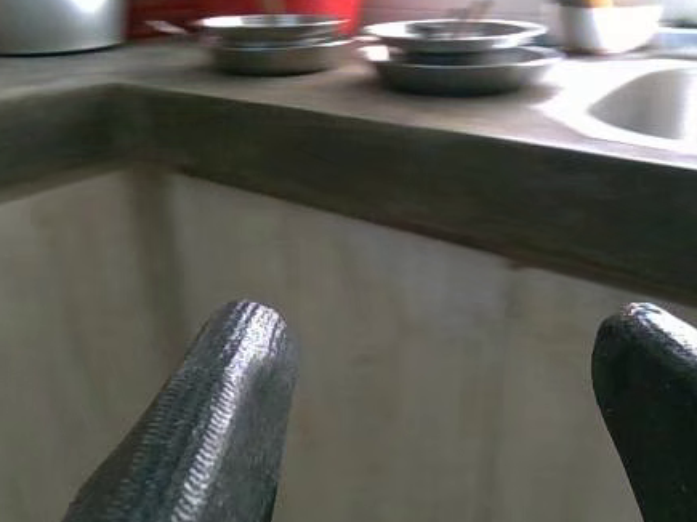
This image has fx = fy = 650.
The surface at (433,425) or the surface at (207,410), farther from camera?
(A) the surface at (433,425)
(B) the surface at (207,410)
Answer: (A) the surface at (433,425)
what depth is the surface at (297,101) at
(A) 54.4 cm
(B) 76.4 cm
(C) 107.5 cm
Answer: (A) 54.4 cm
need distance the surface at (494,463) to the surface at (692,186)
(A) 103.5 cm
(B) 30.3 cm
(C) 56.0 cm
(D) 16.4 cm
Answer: (B) 30.3 cm
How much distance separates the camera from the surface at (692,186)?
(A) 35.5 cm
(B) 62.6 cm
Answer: (A) 35.5 cm
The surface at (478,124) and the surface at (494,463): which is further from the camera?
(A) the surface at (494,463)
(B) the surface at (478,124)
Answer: (A) the surface at (494,463)
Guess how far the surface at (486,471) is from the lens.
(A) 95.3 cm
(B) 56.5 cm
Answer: (B) 56.5 cm
